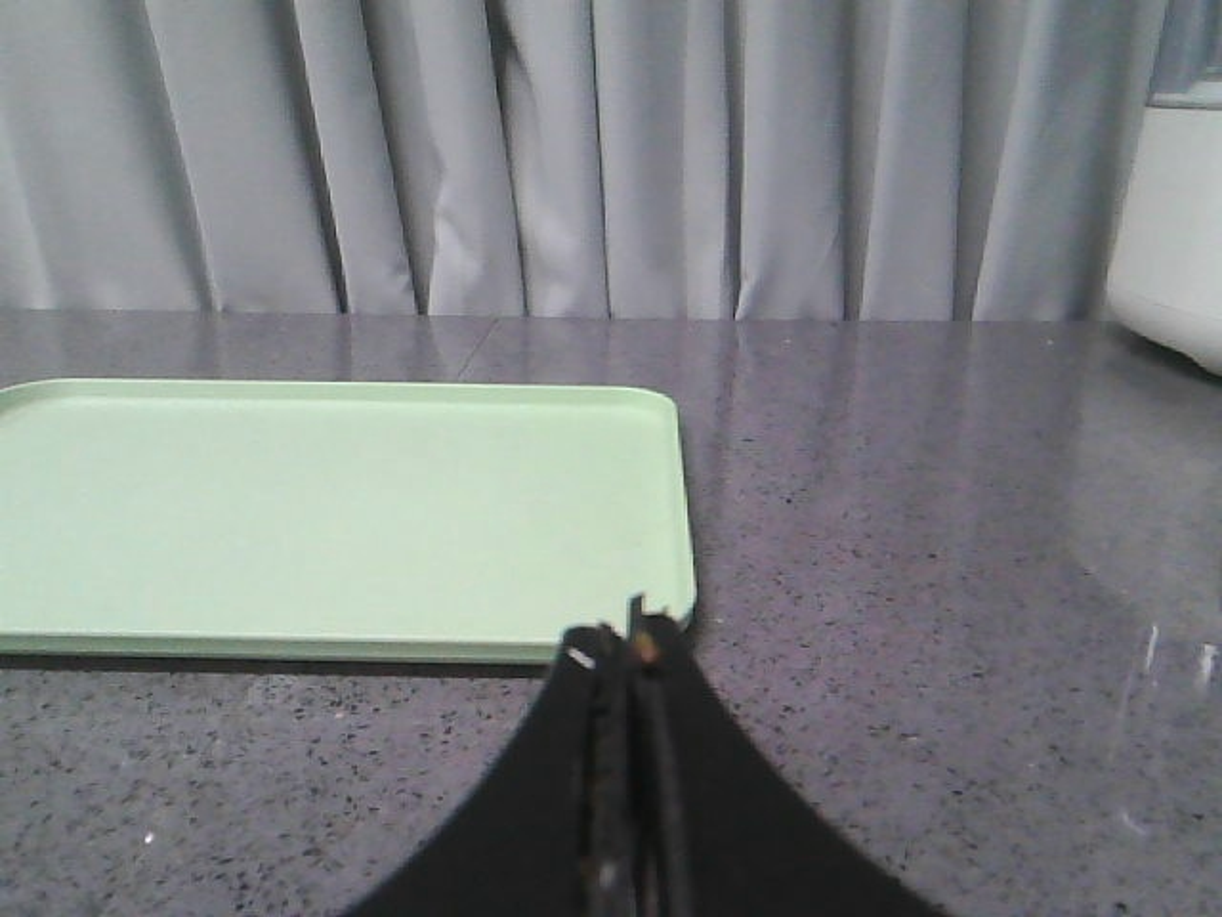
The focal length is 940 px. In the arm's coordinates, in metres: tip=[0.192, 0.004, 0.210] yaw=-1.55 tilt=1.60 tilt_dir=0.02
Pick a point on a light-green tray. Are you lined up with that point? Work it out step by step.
Light-green tray: pixel (327, 505)
Going straight down, the gripper lands: below the picture
Gap right in the picture ~ -0.129 m
Gap up in the picture ~ 0.273 m
Picture right, in the arm's axes = (cos(yaw), sin(yaw)) = (cos(-1.55), sin(-1.55)) = (0.021, -1.000)
Picture up, in the arm's axes = (-sin(yaw), cos(yaw)) = (1.000, 0.021)
Move = gap right * picture right + gap up * picture up = -0.129 * (0.021, -1.000) + 0.273 * (1.000, 0.021) = (0.270, 0.135) m
New position = tip + move = (0.192, 0.004) + (0.270, 0.135) = (0.462, 0.139) m
Distance to move = sqrt(0.270**2 + 0.135**2) = 0.302 m
Lined up (within 0.02 m)? 0.302 >= 0.02, so no
